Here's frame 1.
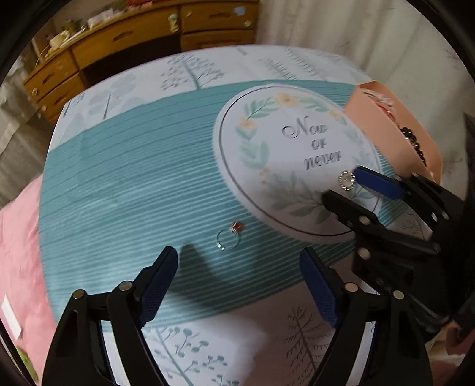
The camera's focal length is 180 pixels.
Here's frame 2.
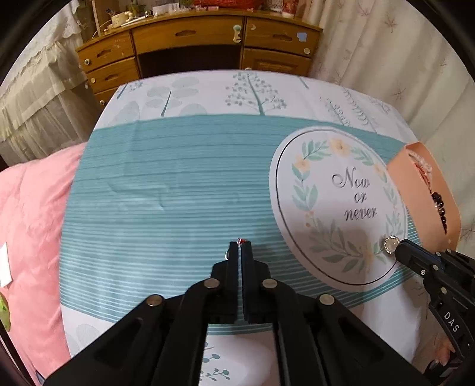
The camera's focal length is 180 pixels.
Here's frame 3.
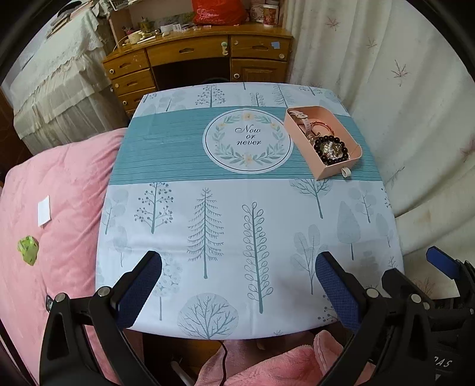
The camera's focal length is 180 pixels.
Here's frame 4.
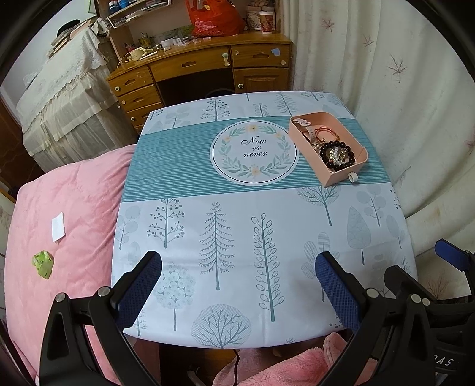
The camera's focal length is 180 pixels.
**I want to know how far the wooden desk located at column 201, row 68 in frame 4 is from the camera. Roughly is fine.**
roughly 856 mm

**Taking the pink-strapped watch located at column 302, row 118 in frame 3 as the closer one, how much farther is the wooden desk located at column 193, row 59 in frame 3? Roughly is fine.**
roughly 469 mm

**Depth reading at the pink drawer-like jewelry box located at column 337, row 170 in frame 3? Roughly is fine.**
roughly 335 mm

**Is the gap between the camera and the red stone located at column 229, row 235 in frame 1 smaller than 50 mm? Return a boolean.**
false

